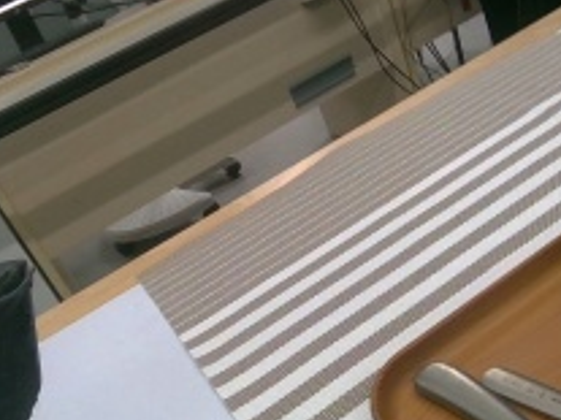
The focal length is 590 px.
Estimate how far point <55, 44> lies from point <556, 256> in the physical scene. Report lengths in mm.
1663 millimeters
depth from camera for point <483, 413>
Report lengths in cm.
22.4 centimeters
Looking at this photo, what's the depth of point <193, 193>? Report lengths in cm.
204.4 centimeters
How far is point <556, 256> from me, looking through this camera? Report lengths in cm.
29.0 centimeters
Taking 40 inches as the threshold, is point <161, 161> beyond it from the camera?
Yes
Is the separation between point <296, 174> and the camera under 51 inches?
Yes
